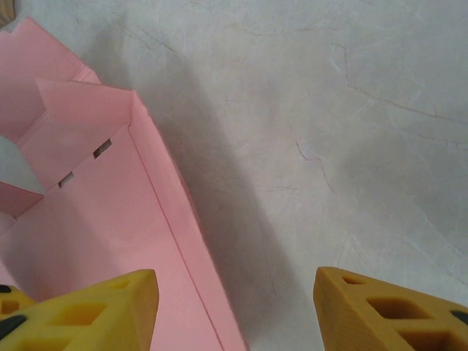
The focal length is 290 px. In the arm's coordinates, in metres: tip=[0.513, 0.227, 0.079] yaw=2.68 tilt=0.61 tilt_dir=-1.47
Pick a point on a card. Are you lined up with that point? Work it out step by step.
Card: at (88, 220)
Spot straight below the gripper: (276, 248)
Error right in the image ≈ -0.135 m
Error up in the image ≈ 0.011 m
Image right, in the arm's axes = (cos(yaw), sin(yaw)) = (cos(2.68), sin(2.68)) = (-0.895, 0.445)
Image up, in the arm's axes = (-sin(yaw), cos(yaw)) = (-0.445, -0.895)
Move = error right × image right + error up × image up = -0.135 × (-0.895, 0.445) + 0.011 × (-0.445, -0.895) = (0.116, -0.070) m
New position = tip + move = (0.513, 0.227) + (0.116, -0.070) = (0.629, 0.157) m
Distance to move = √(0.116² + (-0.070)²) = 0.135 m
Lined up (within 0.02 m)? 0.135 ≥ 0.02, so no
